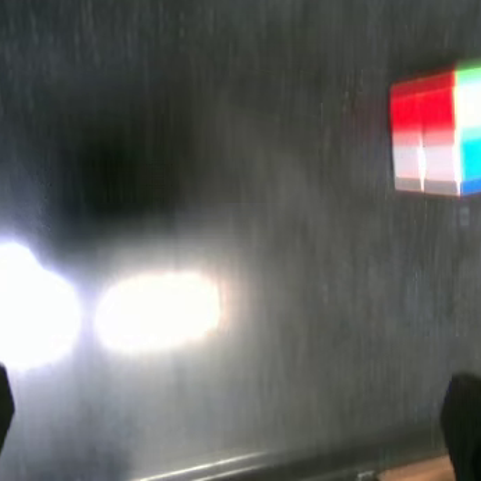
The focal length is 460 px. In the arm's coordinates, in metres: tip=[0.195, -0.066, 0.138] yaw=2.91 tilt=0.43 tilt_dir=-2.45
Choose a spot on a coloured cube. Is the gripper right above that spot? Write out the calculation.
Coloured cube: pixel (469, 110)
Where the gripper would land: (159, 255)
Offset right in the picture ~ 0.140 m
Offset up in the picture ~ 0.074 m
Picture right, in the arm's axes = (cos(yaw), sin(yaw)) = (cos(2.91), sin(2.91)) = (-0.973, 0.230)
Picture up, in the arm's axes = (-sin(yaw), cos(yaw)) = (-0.230, -0.973)
Move = offset right * picture right + offset up * picture up = 0.140 * (-0.973, 0.230) + 0.074 * (-0.230, -0.973) = (-0.153, -0.040) m
Goal = tip + move = (0.195, -0.066) + (-0.153, -0.040) = (0.042, -0.106) m
Distance to move = sqrt((-0.153)**2 + (-0.040)**2) = 0.158 m
Lined up (within 0.02 m)? 0.158 >= 0.02, so no
